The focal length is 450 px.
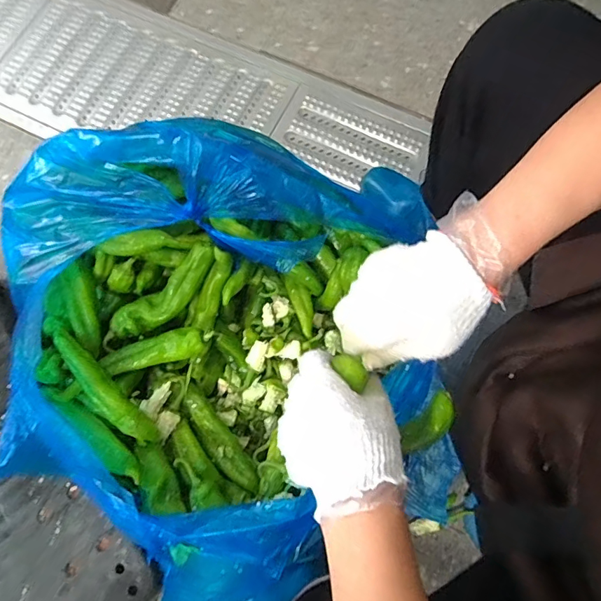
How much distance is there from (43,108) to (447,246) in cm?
98.5

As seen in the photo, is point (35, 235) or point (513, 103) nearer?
point (513, 103)

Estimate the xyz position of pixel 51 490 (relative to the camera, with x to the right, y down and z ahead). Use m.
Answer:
(-0.332, 0.254, 0.603)

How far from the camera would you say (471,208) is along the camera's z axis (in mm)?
304

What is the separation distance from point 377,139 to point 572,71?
56.7 cm

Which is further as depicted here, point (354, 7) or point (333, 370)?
point (354, 7)

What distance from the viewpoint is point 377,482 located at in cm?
29.3

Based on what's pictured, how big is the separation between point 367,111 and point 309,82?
0.450 ft

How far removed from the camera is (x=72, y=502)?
598 mm

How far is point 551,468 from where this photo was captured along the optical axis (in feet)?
1.22

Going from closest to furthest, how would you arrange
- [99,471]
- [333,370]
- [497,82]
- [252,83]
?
[333,370] < [497,82] < [99,471] < [252,83]

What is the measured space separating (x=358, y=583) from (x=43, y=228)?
0.54 metres

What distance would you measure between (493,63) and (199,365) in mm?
491

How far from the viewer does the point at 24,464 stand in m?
0.52

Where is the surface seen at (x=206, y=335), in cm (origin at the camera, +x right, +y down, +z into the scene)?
(-12.1, 4.6, 58.4)

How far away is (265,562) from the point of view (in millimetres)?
515

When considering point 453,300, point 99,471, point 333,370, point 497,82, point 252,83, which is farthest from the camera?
point 252,83

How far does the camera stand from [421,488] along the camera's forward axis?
0.51 m

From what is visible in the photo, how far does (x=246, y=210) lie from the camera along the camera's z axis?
0.55 m

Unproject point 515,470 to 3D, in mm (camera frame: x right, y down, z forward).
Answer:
(170, 134, 358)

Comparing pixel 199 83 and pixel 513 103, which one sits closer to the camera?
pixel 513 103

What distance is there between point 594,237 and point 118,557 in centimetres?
63.7

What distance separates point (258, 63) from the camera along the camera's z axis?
3.164ft
